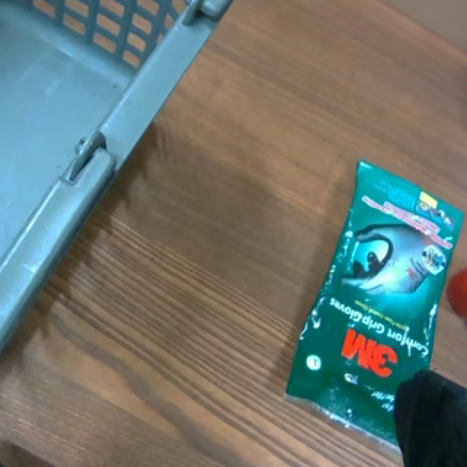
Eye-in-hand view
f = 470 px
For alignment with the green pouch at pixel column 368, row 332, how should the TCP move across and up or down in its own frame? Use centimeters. Right by 18.9 cm, down by 22.8 cm.
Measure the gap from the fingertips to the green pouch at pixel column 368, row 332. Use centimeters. Approximately 42.8 cm.
